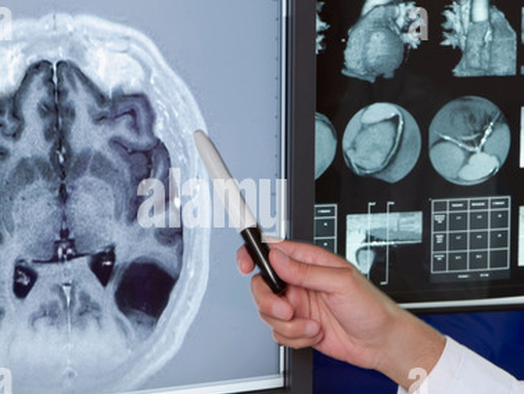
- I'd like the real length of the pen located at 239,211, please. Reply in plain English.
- About 13.5 cm.
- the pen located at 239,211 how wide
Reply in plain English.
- I'd estimate 1.5 cm.
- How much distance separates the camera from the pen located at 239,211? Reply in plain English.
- The camera is 98.2 cm from the pen located at 239,211.
